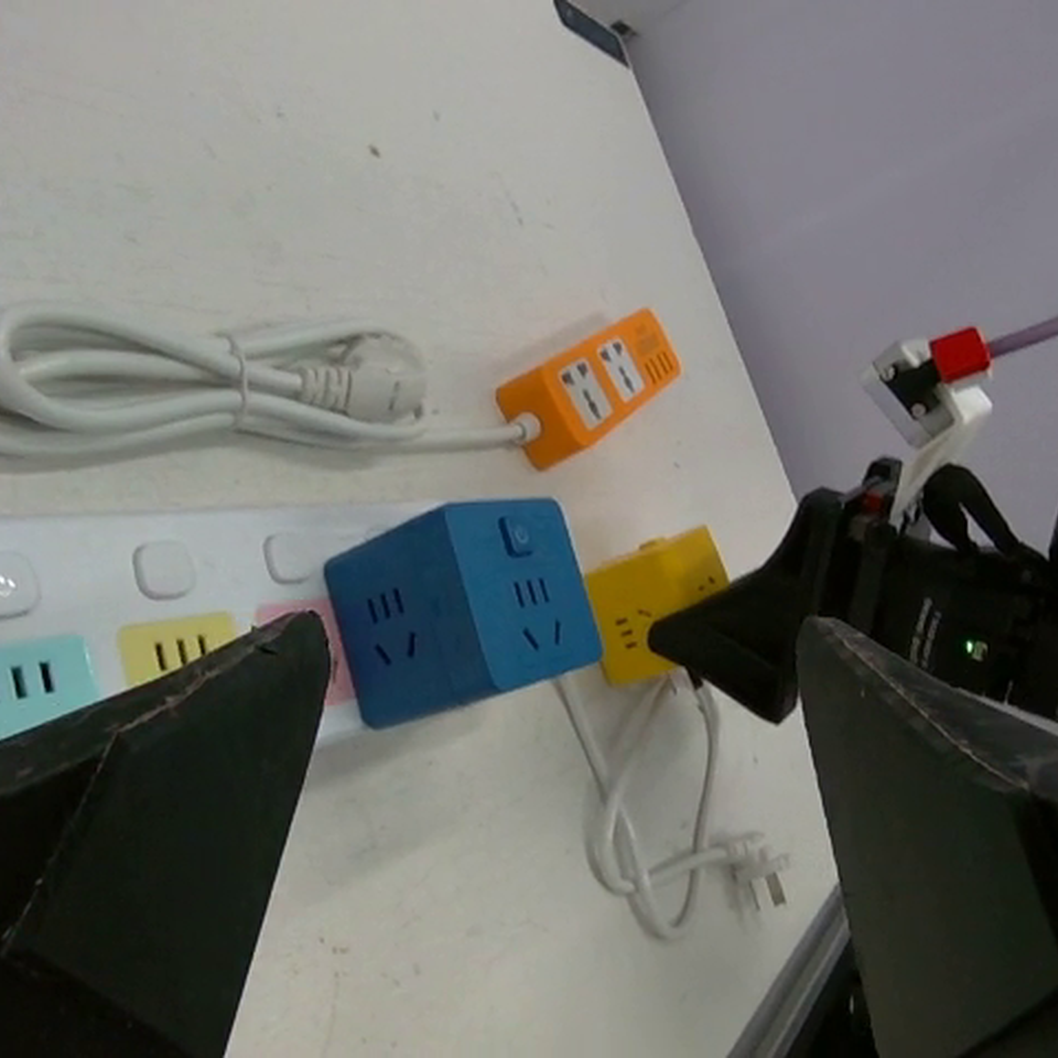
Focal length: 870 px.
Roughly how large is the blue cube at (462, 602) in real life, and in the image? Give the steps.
True size ≈ 8.1 cm
Edges: (342, 638), (579, 568)
Size in pixels = √((579 - 342)² + (638 - 568)²) = 247 px
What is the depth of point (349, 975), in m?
0.280
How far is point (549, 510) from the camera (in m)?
0.296
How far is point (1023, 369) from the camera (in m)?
0.682
